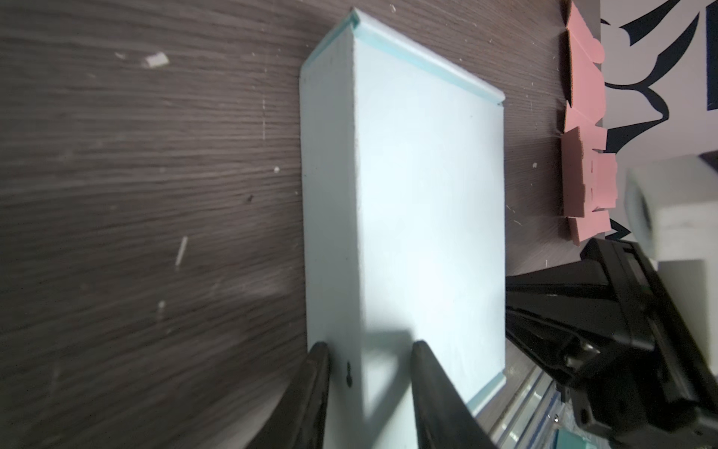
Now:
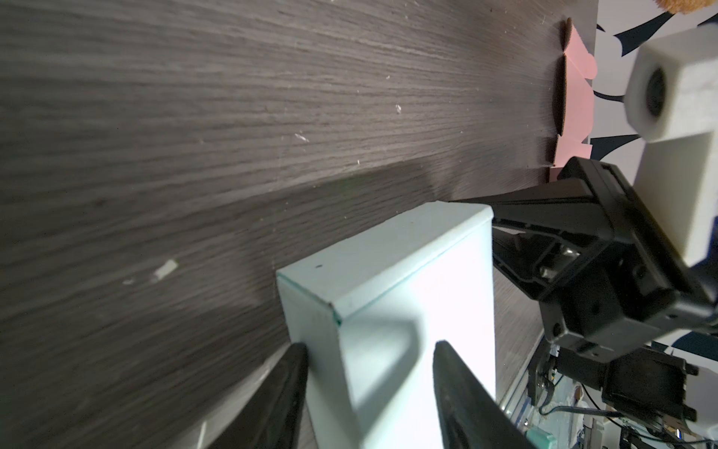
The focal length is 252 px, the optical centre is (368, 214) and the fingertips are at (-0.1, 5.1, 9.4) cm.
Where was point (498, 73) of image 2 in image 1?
[496, 19]
